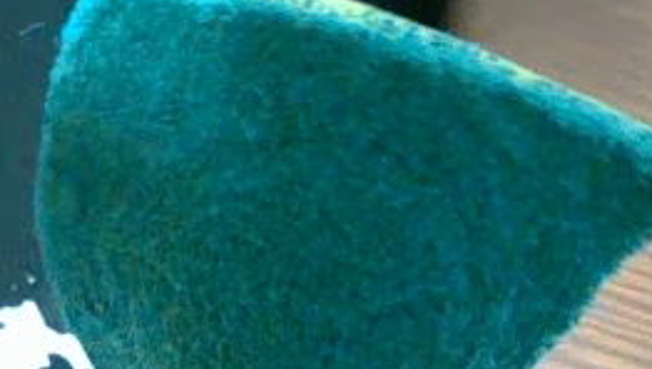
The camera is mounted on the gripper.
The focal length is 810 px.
* **the point at (518, 175) camera range:** 8.3 centimetres
* **the point at (479, 173) observed depth:** 8.2 centimetres
* **the point at (553, 290) distance from the point at (481, 195):** 1.2 centimetres
* **the point at (287, 233) / the point at (474, 33) distance:** 10.8 centimetres
* **the point at (474, 33) vs the point at (486, 330) closest:** the point at (486, 330)
* **the point at (553, 290) z distance from camera:** 8.3 centimetres
* **the point at (287, 233) depth estimate:** 8.0 centimetres
